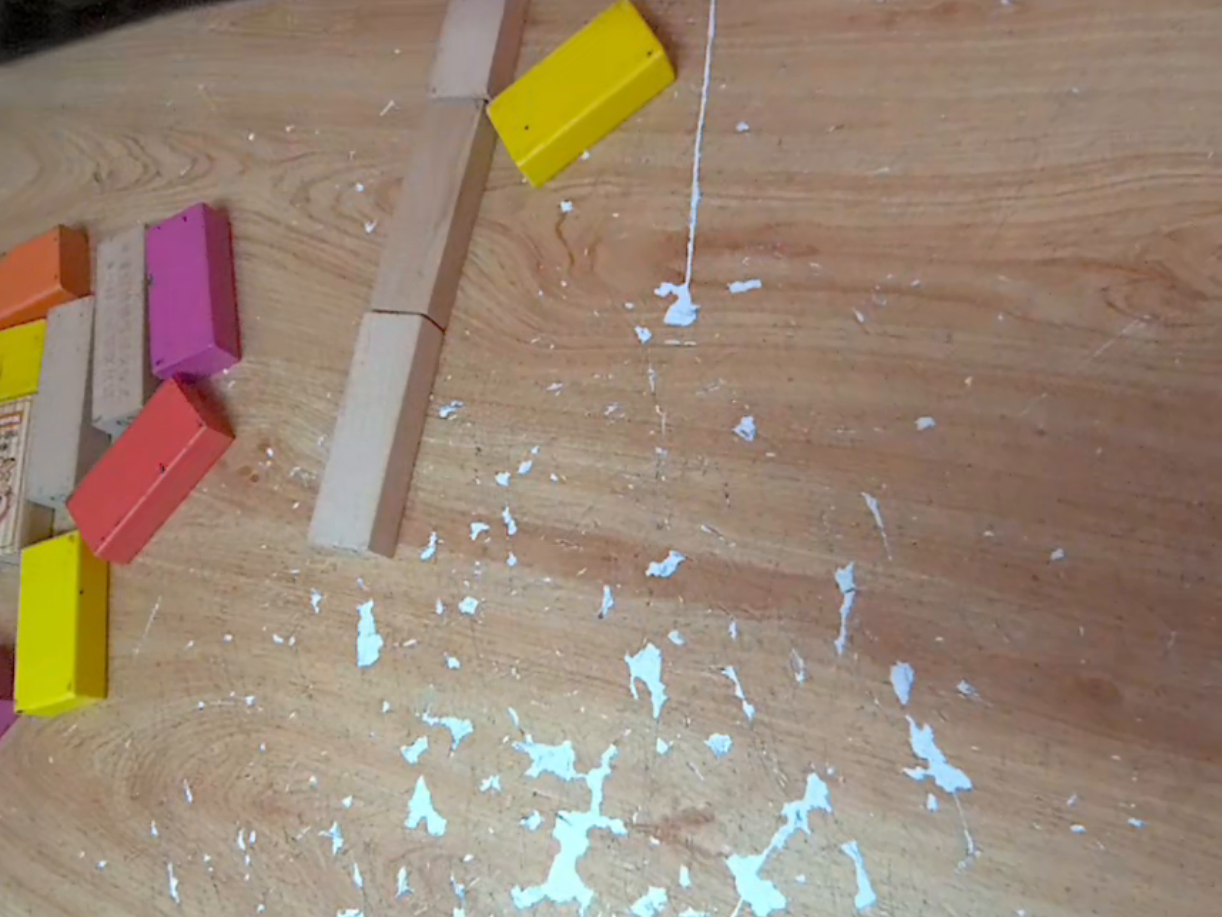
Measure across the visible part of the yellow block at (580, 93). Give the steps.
True size ≈ 6.1 cm
Edges: (506, 151), (657, 33)
Apparent size = √((657 − 506)² + (151 − 33)²) = 192 px
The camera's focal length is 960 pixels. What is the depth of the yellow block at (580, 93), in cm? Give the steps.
Distance from the camera = focal length × true size / apparent size = 960 × 6.1 / 192 = 30.5 cm
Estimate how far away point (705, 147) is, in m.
0.32
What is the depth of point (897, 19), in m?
0.30
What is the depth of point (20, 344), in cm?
39.0
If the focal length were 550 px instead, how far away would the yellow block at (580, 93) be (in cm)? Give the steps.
Distance from the camera = focal length × true size / apparent size = 550 × 6.1 / 192 = 17.5 cm
